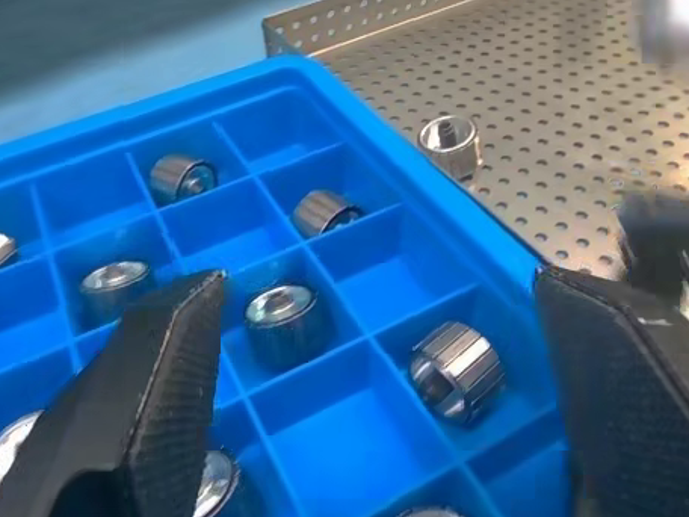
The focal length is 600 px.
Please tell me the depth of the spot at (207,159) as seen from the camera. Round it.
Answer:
The camera is 32 centimeters from the spot at (207,159).
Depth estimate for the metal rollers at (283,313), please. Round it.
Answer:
I'd estimate 24 centimeters.
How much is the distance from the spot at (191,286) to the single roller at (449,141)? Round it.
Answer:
They're about 30 centimeters apart.
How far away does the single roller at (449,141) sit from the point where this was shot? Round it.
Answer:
Its depth is about 36 centimeters.
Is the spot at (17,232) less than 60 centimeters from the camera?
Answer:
Yes.
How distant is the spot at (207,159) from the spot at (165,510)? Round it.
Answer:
Somewhere around 27 centimeters.
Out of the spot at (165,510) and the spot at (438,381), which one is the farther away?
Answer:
It would be the spot at (438,381).
